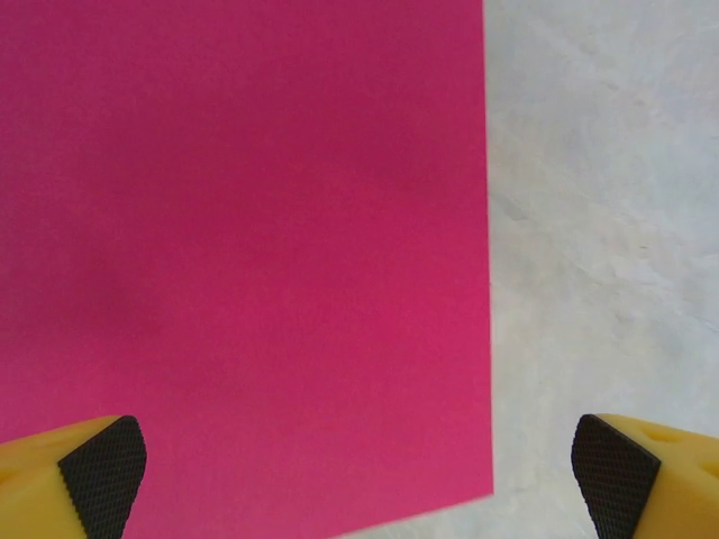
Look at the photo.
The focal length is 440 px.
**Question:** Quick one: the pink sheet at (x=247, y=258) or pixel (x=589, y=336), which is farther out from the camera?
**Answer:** It's pixel (x=589, y=336).

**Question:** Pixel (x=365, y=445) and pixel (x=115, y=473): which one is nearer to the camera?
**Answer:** Closer: pixel (x=115, y=473)

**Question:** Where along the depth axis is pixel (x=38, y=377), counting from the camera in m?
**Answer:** Roughly 0.112m from the viewpoint.

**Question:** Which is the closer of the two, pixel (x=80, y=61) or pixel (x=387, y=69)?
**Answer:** Pixel (x=80, y=61) is nearer the lens.

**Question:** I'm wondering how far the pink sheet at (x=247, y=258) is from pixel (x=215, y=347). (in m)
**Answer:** About 0.027m, straight-line.

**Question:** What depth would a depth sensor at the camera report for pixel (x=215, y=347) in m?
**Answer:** The camera is 0.125m from pixel (x=215, y=347).

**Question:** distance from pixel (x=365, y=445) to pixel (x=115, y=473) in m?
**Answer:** Looks like 0.079m.

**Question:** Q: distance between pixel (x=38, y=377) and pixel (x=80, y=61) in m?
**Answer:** Close to 0.081m.

